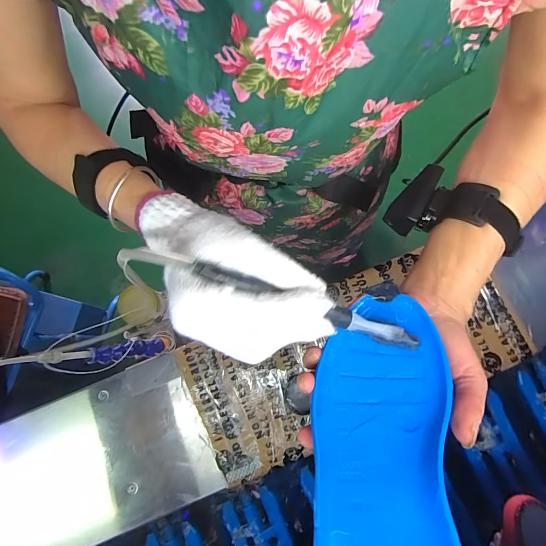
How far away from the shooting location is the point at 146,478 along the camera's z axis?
0.543 m

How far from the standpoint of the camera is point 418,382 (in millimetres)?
237

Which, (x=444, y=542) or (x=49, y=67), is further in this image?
(x=49, y=67)

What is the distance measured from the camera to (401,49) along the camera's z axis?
0.177 m

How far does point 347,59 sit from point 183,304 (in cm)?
16.5

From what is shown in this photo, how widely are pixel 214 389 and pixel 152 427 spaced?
123 mm

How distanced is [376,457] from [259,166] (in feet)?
0.706

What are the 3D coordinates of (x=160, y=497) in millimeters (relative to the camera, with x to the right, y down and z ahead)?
(-182, 362, 539)

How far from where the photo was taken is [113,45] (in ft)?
0.604

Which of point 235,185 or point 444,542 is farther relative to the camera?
point 235,185

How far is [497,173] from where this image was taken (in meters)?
0.298

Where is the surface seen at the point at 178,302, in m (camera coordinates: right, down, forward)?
(-0.060, 0.019, 0.215)

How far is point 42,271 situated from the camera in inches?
53.03

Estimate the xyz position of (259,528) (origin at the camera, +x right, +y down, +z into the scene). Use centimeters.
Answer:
(-2.2, 41.9, 55.2)

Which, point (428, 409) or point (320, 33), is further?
point (428, 409)

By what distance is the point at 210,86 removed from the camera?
18.4 cm

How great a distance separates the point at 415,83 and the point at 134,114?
0.332 metres

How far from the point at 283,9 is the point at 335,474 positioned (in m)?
0.242

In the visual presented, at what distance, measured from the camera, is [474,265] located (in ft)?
0.942

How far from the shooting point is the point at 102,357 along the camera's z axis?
0.465 metres

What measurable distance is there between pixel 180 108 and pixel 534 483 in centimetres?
77.8

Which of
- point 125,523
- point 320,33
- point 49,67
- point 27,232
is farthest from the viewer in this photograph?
point 27,232

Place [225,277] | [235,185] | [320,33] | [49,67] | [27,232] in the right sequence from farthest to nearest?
1. [27,232]
2. [235,185]
3. [49,67]
4. [225,277]
5. [320,33]
